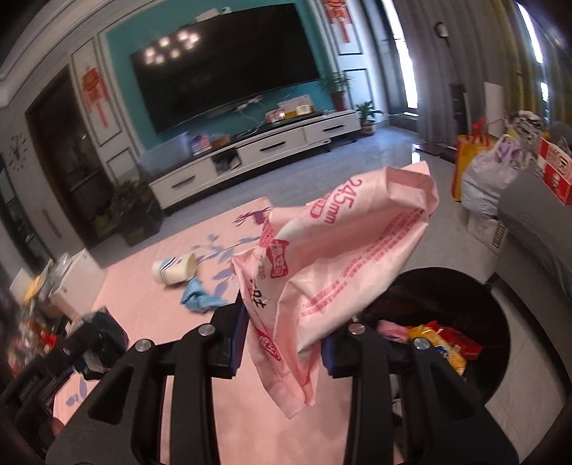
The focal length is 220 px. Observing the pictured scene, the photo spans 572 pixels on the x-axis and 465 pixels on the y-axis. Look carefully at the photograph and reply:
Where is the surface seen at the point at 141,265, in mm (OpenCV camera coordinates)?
(-399, 93, 520)

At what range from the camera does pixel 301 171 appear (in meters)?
1.847

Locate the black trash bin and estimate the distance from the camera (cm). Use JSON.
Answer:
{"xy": [461, 304], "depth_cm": 24.1}

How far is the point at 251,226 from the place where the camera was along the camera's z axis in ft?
1.687

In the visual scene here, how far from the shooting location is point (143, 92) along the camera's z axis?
4.845 feet

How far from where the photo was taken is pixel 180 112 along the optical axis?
1723mm

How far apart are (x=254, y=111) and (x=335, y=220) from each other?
2272 mm

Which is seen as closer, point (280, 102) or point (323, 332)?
point (323, 332)

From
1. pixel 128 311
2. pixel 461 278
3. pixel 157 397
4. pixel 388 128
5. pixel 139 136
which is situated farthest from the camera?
pixel 388 128

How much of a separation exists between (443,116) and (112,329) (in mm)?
2498

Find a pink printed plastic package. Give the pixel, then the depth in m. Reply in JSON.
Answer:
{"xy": [340, 258], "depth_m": 0.077}

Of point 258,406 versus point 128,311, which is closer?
point 258,406

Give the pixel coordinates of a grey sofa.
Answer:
(536, 229)

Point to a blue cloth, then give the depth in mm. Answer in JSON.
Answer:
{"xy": [200, 299], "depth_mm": 334}

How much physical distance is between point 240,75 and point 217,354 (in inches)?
90.51

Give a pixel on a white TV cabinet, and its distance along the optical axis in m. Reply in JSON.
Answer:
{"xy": [257, 150], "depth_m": 1.902}

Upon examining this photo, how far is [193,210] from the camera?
1.858 m

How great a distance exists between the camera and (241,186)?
1958 mm

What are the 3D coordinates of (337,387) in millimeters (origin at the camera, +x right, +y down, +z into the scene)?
(61, 176, 199)

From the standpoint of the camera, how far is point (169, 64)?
4.666 ft

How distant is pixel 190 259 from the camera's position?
0.424 metres

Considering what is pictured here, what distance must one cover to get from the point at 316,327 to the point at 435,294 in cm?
30.4

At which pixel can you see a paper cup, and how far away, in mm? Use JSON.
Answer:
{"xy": [175, 268], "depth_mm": 386}
